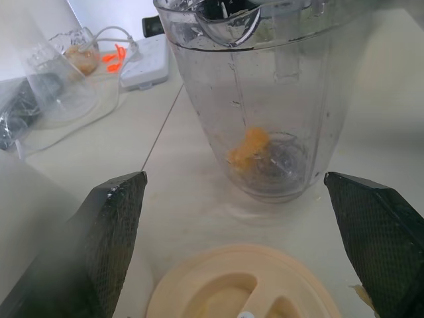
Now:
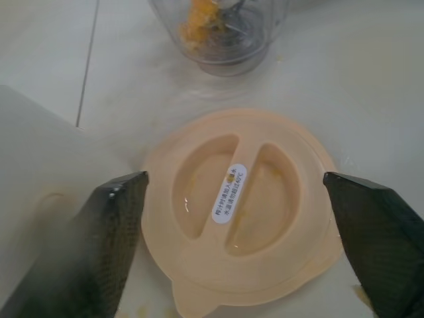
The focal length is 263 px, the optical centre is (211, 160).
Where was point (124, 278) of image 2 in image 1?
on the gripper
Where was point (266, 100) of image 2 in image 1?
[295, 239]
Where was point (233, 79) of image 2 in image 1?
[268, 208]
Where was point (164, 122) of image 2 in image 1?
[195, 233]
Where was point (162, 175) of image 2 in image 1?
[176, 297]
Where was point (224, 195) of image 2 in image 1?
out of view
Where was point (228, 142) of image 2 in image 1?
[246, 280]
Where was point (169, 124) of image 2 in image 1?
[199, 237]
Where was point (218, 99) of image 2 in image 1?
[249, 225]
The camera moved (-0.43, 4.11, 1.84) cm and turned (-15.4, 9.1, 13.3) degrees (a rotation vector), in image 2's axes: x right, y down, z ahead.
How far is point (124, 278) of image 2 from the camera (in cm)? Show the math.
In image 1: it moves with the camera, so can't triangulate
Depth by eye ≈ 7.6 cm
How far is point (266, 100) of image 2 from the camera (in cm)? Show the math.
In image 1: (295, 239)
Lens distortion: small
With the camera's turn undone = (295, 239) rotated by (15.4, -9.1, -13.3) degrees = (256, 150)
Disparity in y = 150 − 100 = 50 px
Pixels from centre = 150 − 160 = -10 px
Depth = (focal length × move down − pixels from centre × move ahead) ÷ disparity = (263 × 4.11 − (-10) × 1.84) ÷ 50 = (1080.93 − (-18.4)) ÷ 50 = 1099.33 ÷ 50 = 22.0 cm
